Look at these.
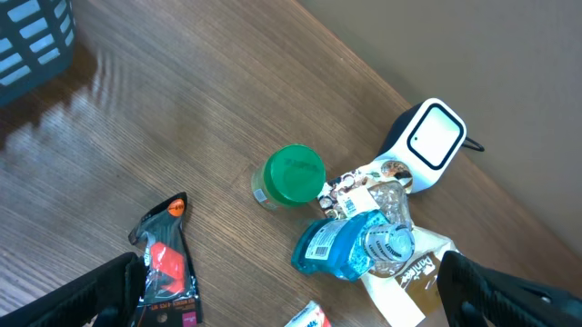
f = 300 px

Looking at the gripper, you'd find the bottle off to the right in this shot.
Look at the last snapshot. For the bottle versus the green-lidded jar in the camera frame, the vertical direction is down.
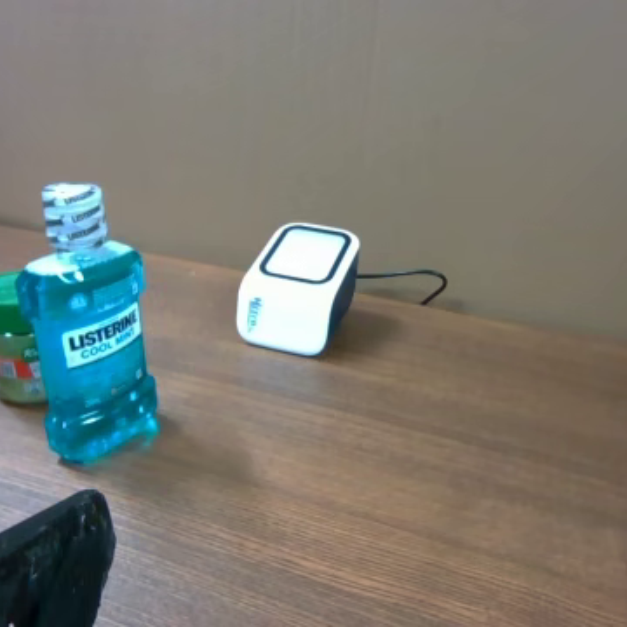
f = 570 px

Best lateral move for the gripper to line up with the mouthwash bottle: left.
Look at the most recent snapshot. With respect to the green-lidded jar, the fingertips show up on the right side of the frame.
